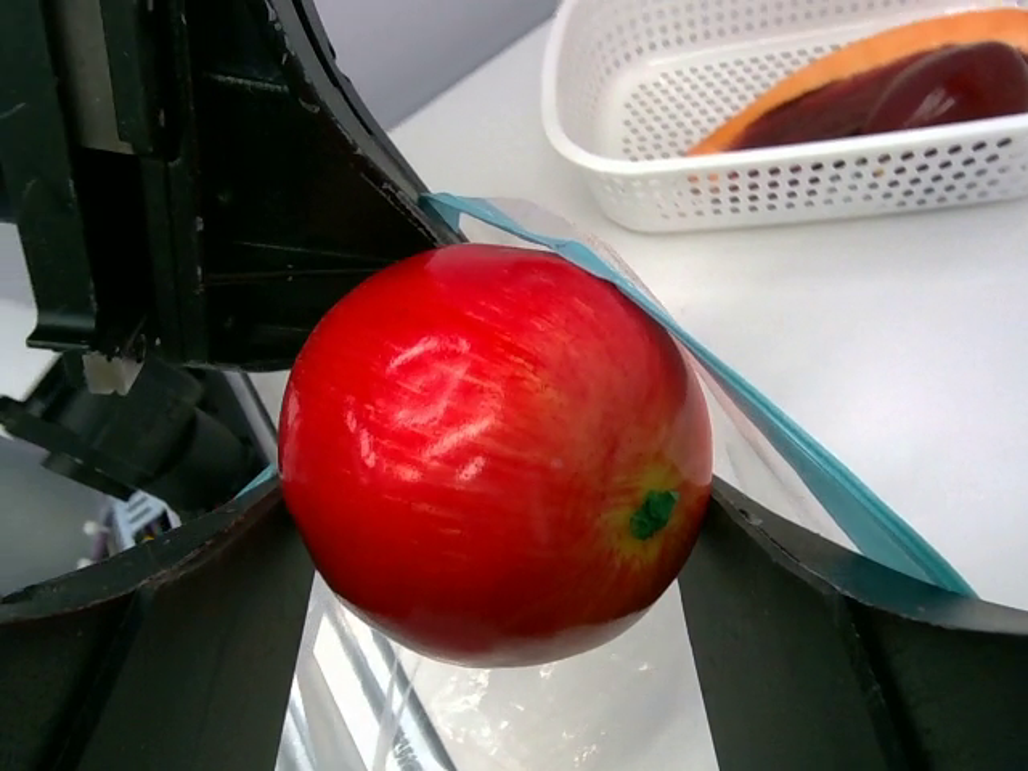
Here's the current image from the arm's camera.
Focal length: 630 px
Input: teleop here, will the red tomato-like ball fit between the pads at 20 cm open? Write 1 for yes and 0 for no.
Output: 1
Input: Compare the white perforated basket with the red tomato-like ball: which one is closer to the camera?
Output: red tomato-like ball
